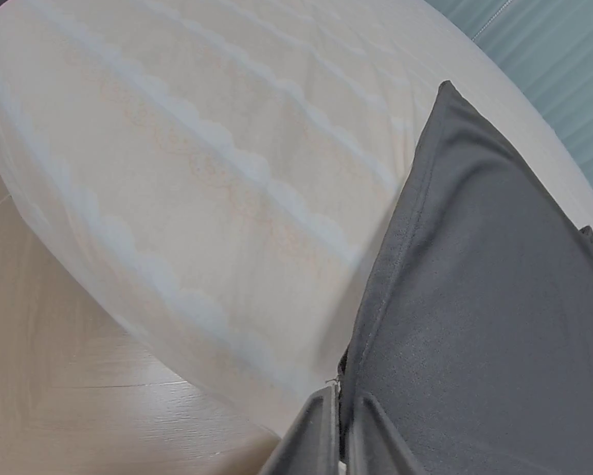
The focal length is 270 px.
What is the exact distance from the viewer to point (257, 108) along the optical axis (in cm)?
17.2

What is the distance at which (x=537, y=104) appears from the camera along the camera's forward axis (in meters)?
1.03

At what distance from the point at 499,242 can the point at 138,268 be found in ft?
0.82

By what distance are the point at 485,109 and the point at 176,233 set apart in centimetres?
52.3

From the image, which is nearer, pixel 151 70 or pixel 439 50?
pixel 151 70

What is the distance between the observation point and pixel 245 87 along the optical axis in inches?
6.97

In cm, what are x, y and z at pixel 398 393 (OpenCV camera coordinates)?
(5.1, 8.1, 11.8)

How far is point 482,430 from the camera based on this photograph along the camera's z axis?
0.381ft

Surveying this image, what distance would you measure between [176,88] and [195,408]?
0.49m

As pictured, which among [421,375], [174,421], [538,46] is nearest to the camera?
[421,375]

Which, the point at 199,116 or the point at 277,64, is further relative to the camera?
the point at 277,64

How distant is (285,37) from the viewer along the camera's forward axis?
0.764 feet

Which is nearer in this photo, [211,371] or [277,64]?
[211,371]

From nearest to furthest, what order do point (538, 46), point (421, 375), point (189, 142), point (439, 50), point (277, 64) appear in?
point (421, 375) → point (189, 142) → point (277, 64) → point (439, 50) → point (538, 46)

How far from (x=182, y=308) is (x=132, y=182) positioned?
68mm

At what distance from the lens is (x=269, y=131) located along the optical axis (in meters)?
0.17

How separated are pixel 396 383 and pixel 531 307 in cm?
15.9

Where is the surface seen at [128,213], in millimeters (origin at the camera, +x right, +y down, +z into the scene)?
(-83, -13, 124)

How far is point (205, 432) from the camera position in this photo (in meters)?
0.40

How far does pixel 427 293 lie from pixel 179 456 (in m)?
0.51

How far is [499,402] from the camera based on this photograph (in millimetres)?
126

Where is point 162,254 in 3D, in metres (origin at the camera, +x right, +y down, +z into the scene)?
(-0.064, 0.007, 0.122)

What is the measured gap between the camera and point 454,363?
0.13 metres
